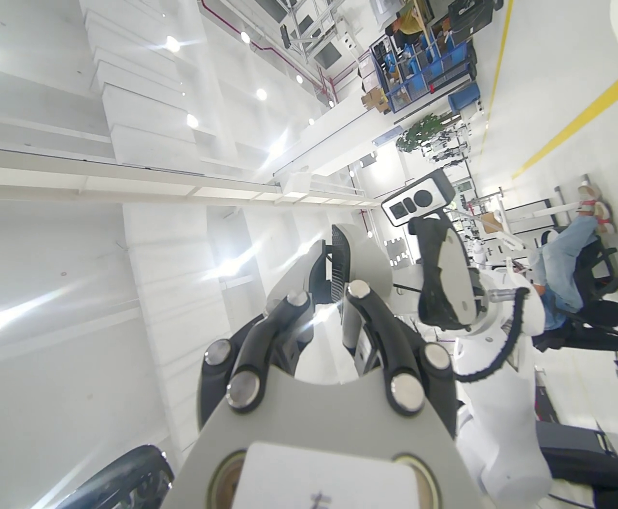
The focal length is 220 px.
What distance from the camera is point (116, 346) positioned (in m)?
3.46

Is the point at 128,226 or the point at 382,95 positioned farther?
the point at 382,95

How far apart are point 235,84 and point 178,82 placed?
59.34 inches

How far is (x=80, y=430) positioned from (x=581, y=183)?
22.534 feet

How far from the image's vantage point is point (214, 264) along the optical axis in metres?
4.67

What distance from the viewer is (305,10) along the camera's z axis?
140.34 inches

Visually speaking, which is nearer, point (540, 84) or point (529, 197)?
point (540, 84)

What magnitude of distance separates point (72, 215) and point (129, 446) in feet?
12.14

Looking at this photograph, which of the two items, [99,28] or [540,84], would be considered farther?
[99,28]

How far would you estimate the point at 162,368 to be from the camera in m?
3.71

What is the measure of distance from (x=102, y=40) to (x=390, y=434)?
568.9cm

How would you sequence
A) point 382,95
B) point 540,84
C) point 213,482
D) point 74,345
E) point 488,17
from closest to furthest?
point 213,482 → point 540,84 → point 488,17 → point 74,345 → point 382,95

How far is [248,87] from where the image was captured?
544.3 centimetres

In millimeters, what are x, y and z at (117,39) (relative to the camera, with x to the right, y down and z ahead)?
(-3343, -3164, 3393)

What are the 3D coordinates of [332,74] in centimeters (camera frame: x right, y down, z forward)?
(16.8, -508.9, 667.5)

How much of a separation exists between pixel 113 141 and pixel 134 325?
3049mm

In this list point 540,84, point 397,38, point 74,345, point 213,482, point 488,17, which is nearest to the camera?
point 213,482

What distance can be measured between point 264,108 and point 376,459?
6.77 meters

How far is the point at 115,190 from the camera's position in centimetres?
363.3

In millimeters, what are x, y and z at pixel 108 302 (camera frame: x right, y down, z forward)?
(-3569, 1050, 3501)

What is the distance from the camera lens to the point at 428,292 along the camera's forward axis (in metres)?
0.15

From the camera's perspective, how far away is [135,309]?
3690mm

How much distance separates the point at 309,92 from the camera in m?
6.77
